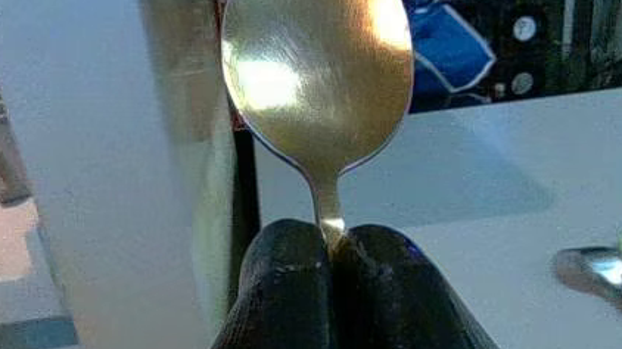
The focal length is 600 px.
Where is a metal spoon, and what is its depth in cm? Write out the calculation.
Pixel: (317, 41)
Endpoints: (245, 125), (405, 12)
Span in pixels = sqrt((405 - 245)^2 + (125 - 12)^2) = 196 px
Real span ≈ 4.0 cm
Distance = focal length * real span / span in pixels = 600 * 4.0 / 196 = 12.2 cm
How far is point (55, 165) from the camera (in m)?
0.35
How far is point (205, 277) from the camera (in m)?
0.40
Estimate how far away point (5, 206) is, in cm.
51.2
